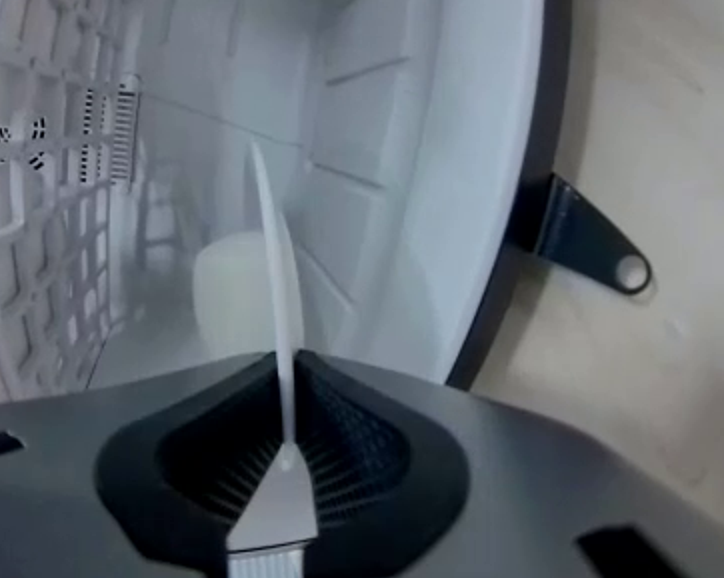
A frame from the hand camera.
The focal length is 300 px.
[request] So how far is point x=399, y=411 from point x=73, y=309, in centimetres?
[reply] That's roughly 20.1 cm.
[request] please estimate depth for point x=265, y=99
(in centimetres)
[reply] 21.3 cm.
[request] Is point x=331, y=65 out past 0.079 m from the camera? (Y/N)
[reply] Y
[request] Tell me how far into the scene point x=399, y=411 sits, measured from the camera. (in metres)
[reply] It's roughly 0.080 m from the lens.
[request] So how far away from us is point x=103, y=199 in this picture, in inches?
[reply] 6.7 in, roughly.
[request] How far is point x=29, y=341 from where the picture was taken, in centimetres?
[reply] It's about 9.3 cm away.
